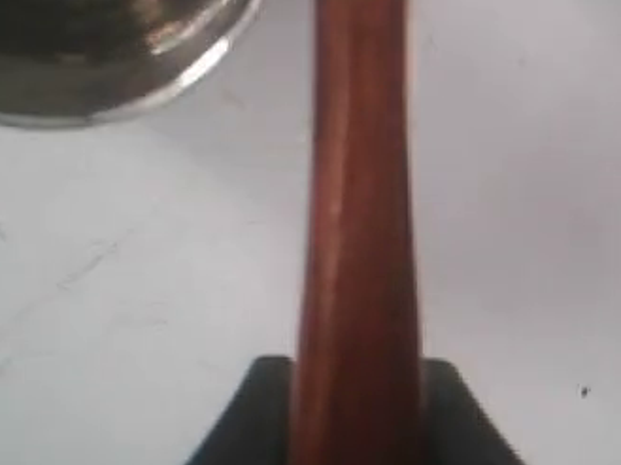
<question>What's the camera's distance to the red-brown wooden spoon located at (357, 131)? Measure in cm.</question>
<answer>9.4 cm</answer>
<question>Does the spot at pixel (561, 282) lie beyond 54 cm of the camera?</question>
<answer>no</answer>
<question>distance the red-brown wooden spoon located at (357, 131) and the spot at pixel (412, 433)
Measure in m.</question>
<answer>0.032 m</answer>
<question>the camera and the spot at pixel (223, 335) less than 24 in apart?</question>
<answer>yes</answer>
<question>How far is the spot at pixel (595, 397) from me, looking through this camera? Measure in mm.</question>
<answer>289 mm</answer>
